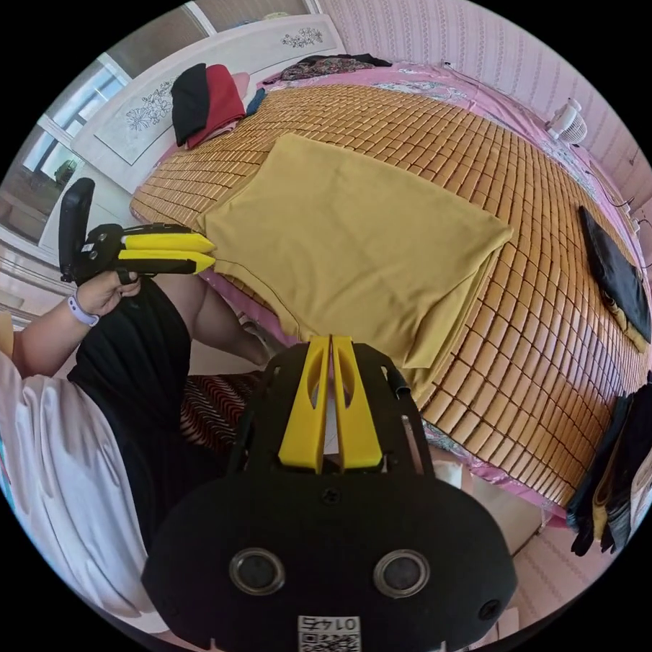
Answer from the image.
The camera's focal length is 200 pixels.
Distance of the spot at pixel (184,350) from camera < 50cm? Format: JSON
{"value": true}
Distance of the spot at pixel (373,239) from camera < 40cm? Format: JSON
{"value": true}
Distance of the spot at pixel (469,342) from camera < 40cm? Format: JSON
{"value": true}
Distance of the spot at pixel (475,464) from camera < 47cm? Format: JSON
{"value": true}
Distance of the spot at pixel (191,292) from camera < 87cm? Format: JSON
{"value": true}
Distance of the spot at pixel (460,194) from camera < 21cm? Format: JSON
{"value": false}
